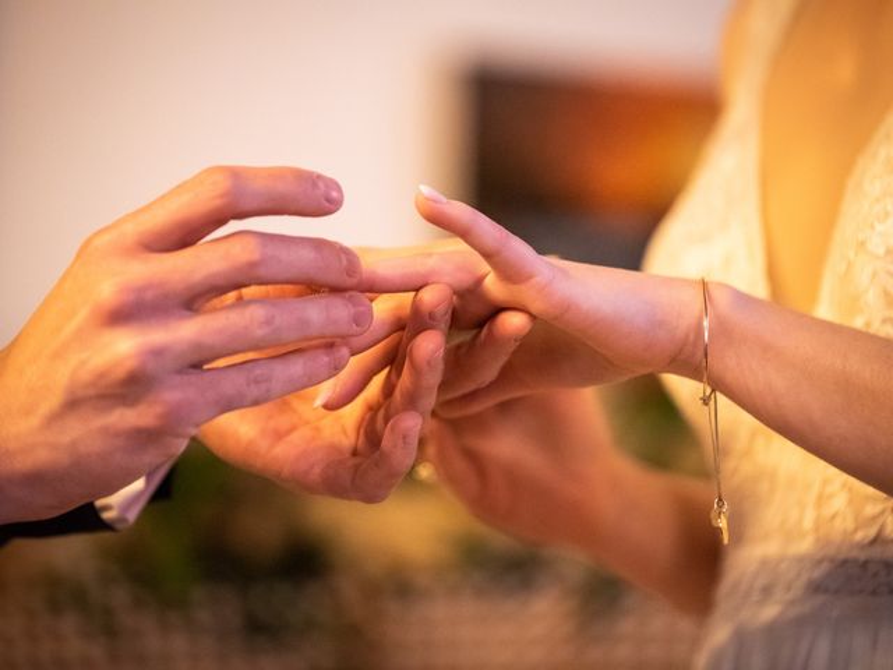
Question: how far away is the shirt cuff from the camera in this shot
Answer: ~0.608 meters

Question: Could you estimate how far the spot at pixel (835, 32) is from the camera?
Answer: ~0.678 meters

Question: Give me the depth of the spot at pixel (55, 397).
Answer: ~0.472 meters

